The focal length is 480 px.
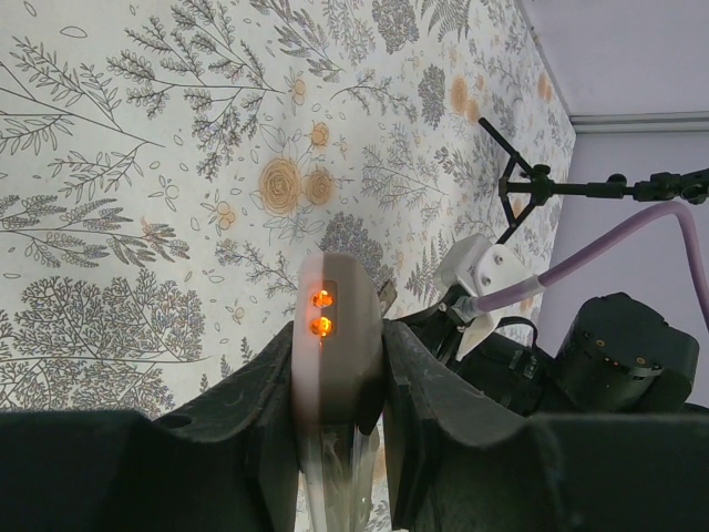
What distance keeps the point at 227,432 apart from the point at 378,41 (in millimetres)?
402

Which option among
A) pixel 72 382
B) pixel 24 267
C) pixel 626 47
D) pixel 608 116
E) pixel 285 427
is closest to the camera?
pixel 285 427

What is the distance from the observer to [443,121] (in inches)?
20.16

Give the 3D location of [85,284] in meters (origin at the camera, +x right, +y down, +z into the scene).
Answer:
(-0.137, 0.009, 0.241)

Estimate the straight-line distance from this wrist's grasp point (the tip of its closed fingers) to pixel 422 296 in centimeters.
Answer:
38.7

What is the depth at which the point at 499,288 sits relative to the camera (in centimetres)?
30.0

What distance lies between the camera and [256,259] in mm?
330

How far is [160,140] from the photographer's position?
0.262 meters

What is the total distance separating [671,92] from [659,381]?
737mm

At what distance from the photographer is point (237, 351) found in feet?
1.074

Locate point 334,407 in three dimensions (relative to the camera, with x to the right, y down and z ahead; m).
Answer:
(-0.004, 0.031, 0.104)

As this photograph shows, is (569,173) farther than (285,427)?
Yes

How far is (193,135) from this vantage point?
27.8cm

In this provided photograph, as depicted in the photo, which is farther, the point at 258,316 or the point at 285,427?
the point at 258,316

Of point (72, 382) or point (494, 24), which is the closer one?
point (72, 382)

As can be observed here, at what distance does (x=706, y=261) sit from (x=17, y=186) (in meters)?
0.955

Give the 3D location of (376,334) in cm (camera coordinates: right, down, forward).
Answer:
(0.5, 1.7, 11.8)

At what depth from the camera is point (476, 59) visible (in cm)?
55.3

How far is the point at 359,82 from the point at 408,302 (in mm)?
227

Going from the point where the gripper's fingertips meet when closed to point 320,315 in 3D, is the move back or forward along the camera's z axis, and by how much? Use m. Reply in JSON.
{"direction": "back", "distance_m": 0.037}

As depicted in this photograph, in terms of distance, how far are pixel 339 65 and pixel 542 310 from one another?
0.727 metres

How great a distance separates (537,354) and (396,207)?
19.2 centimetres

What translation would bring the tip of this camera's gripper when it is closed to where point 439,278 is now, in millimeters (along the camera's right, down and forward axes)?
(55, -12, 151)

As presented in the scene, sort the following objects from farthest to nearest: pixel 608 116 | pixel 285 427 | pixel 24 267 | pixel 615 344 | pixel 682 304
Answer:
pixel 608 116 > pixel 682 304 > pixel 615 344 > pixel 24 267 > pixel 285 427

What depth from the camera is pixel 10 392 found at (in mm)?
222

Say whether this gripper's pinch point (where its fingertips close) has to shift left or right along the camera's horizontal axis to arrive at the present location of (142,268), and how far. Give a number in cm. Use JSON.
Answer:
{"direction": "left", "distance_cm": 11.7}

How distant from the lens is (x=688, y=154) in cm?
84.9
